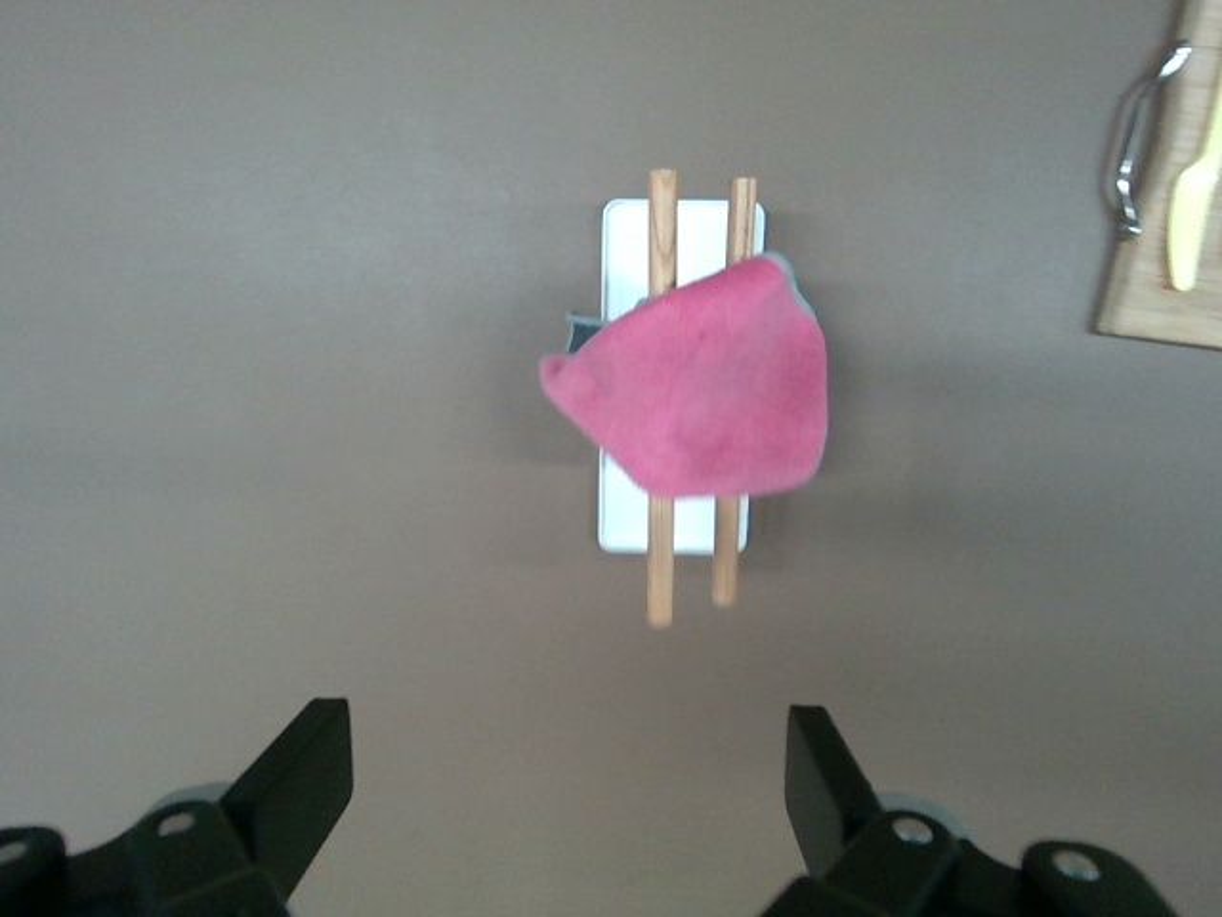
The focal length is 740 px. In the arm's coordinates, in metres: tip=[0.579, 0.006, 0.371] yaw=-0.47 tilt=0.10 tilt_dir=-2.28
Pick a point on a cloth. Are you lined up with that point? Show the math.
Cloth: pixel (697, 390)
Spot straight below the gripper: (614, 462)
Error right in the picture ≈ 0.047 m
Error up in the picture ≈ 0.060 m
Picture right, in the arm's axes = (cos(yaw), sin(yaw)) = (cos(-0.47), sin(-0.47)) = (0.892, -0.453)
Picture up, in the arm's axes = (-sin(yaw), cos(yaw)) = (0.453, 0.892)
Move = error right × picture right + error up × picture up = 0.047 × (0.892, -0.453) + 0.060 × (0.453, 0.892) = (0.069, 0.032) m
New position = tip + move = (0.579, 0.006) + (0.069, 0.032) = (0.648, 0.038) m
Length of the move = √(0.069² + 0.032²) = 0.076 m
Lined up (within 0.02 m)? 0.076 ≥ 0.02, so no
